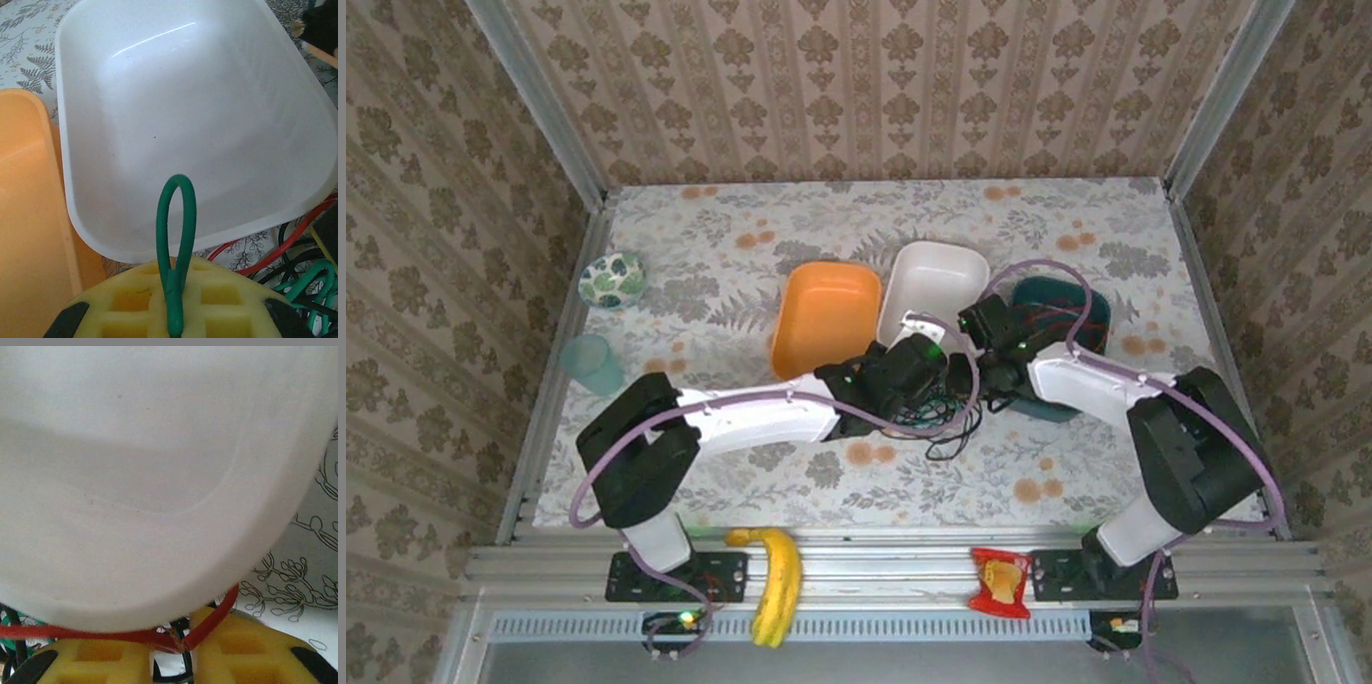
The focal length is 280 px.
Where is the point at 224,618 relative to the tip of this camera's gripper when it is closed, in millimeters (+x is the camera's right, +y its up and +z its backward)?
(14, 6, 15)

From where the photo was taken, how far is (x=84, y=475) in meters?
0.13

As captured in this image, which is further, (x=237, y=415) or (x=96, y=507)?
(x=96, y=507)

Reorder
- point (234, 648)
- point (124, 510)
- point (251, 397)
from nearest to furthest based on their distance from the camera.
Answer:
point (234, 648), point (251, 397), point (124, 510)

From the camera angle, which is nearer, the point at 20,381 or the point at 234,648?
the point at 234,648

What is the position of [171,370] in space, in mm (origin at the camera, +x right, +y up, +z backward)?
(1, 58, -110)

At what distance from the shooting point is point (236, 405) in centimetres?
10.4

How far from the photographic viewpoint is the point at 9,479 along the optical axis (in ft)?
0.45

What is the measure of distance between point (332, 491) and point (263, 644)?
64 mm

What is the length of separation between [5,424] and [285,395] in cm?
13.0

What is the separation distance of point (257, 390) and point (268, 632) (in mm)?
83

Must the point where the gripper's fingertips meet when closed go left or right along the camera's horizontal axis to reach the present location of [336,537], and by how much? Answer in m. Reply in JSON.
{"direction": "right", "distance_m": 0.061}

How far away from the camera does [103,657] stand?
0.230 feet

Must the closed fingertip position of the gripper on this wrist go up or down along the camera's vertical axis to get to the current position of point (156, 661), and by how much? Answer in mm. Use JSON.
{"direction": "down", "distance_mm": 33}

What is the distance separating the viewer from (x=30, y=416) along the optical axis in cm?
13.3

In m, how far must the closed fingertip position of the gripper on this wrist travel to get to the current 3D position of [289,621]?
0.05

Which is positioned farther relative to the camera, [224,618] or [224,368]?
[224,368]

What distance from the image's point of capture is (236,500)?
4.28 inches

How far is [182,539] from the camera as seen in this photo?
0.378 ft

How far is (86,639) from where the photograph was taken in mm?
70

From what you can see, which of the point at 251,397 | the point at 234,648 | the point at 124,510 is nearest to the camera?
the point at 234,648

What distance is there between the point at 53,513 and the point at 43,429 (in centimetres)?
4.1

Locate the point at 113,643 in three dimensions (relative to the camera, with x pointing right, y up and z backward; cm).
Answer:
(-1.4, -3.3, -7.1)

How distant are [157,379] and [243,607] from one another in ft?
0.33

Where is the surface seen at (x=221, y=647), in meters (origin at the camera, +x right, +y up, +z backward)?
(0.013, -0.034, -0.069)

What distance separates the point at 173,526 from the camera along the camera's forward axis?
0.12m
